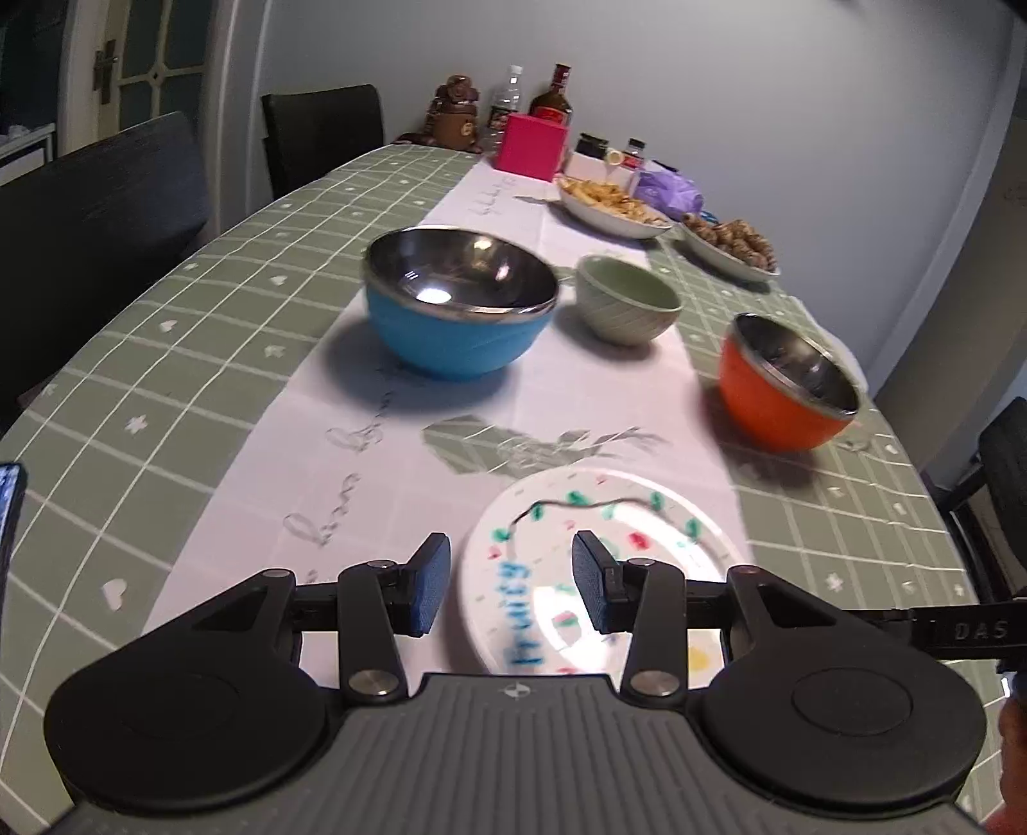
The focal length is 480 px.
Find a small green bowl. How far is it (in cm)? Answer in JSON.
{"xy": [626, 308], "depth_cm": 35.8}
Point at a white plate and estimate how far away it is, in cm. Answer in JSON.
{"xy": [546, 514], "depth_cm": 22.9}
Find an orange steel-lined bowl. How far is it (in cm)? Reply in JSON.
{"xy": [786, 392], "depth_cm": 28.9}
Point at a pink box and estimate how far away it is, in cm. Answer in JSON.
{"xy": [532, 145], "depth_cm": 80.1}
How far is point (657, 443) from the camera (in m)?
0.32
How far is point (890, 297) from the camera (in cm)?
115.3
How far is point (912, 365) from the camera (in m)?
1.99
